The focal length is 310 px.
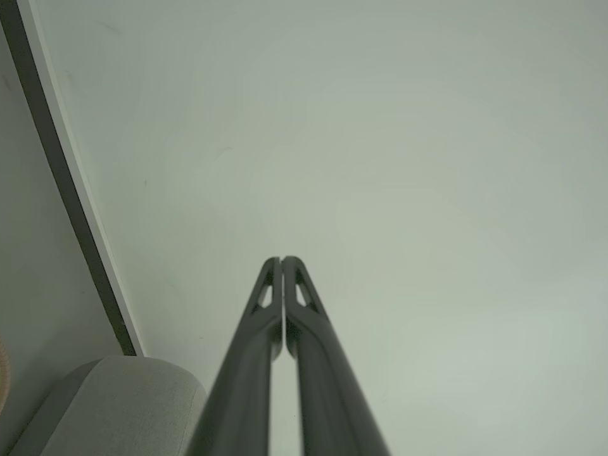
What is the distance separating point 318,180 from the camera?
2.152 ft

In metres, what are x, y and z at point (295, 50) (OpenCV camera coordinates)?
(-0.015, -0.305, 0.541)

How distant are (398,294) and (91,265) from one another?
78.6 centimetres

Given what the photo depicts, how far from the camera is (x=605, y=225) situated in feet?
2.38

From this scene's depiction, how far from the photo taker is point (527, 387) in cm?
101.1

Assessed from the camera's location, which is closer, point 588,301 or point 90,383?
point 90,383

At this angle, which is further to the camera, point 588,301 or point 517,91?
point 588,301

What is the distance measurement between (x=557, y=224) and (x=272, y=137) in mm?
654

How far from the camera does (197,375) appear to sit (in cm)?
95.8

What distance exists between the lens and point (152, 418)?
52.8 cm

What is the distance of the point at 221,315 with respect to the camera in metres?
0.83

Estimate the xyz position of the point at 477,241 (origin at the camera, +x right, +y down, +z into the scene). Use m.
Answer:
(0.395, 0.032, 0.742)

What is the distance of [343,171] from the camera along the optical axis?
2.134 feet

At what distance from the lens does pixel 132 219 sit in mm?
681

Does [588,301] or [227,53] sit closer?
[227,53]

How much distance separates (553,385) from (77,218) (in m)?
1.46

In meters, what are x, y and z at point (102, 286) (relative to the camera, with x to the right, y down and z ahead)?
(-0.532, 0.154, 0.764)

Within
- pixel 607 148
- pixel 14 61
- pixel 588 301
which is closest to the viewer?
pixel 14 61

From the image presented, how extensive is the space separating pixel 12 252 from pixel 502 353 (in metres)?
1.24

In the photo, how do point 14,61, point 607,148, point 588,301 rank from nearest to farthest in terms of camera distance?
point 14,61 → point 607,148 → point 588,301

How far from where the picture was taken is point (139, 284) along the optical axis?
0.77 m

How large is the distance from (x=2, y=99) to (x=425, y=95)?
0.76 m

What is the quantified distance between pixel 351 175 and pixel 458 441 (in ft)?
3.84
